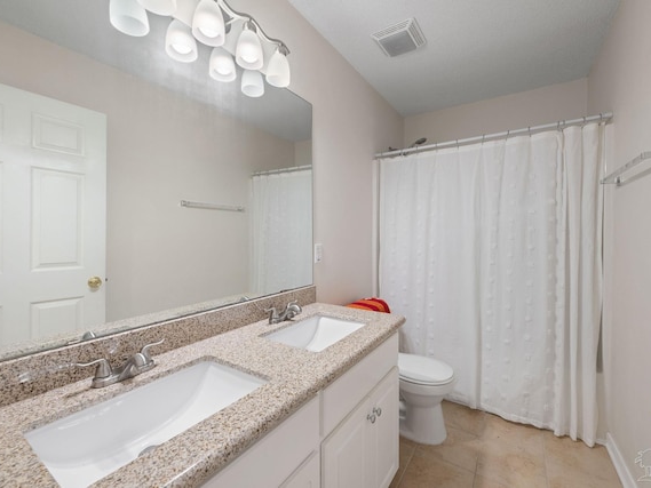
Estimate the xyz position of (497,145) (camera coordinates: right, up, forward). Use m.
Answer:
(1.15, 0.66, 1.91)

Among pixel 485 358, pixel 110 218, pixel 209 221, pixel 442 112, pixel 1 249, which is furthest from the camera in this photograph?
pixel 442 112

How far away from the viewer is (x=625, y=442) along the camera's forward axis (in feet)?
4.61

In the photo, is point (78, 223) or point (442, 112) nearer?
point (78, 223)

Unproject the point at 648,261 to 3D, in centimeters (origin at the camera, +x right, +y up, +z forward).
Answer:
(133, -7, 116)

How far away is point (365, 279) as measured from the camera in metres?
2.32

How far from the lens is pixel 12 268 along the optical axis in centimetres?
76

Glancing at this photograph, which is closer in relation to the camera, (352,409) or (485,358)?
(352,409)

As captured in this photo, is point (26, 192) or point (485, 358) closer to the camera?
point (26, 192)

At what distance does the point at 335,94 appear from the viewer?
193cm

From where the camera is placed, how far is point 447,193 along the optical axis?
6.87 feet

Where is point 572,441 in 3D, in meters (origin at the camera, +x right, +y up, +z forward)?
(1.46, -1.17, 1.67)

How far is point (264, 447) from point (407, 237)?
1870 mm

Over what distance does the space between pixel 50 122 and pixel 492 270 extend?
2239 millimetres

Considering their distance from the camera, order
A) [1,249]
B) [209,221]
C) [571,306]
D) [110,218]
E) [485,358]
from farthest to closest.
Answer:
1. [485,358]
2. [571,306]
3. [209,221]
4. [110,218]
5. [1,249]

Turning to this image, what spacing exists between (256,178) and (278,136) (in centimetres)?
30

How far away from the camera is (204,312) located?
1.13 metres

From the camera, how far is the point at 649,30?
45.2 inches

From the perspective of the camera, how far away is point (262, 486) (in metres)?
0.63

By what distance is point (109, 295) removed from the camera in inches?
36.9

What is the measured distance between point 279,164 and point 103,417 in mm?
1232

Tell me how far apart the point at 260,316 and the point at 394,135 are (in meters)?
2.18

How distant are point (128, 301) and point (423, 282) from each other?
6.10 feet
